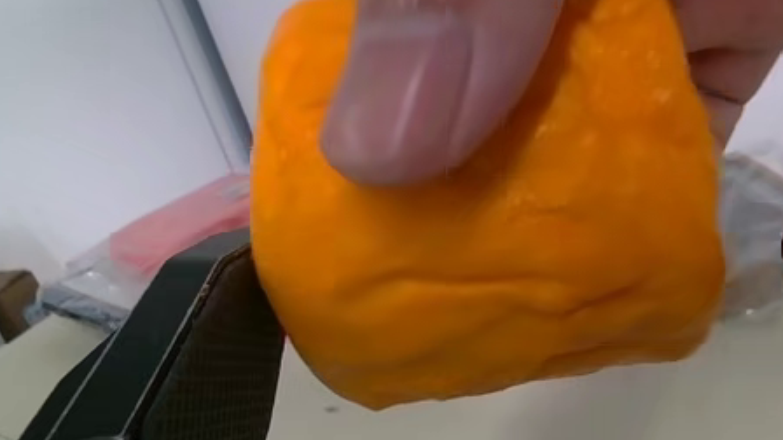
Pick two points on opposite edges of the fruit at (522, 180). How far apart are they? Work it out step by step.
Actual span ≈ 5.7 cm
Edge pixels: (251, 210), (716, 159)
Span in pixels = √((716 − 251)² + (210 − 159)²) = 468 px
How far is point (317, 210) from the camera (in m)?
0.077
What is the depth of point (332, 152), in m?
0.069
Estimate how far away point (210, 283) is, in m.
0.076
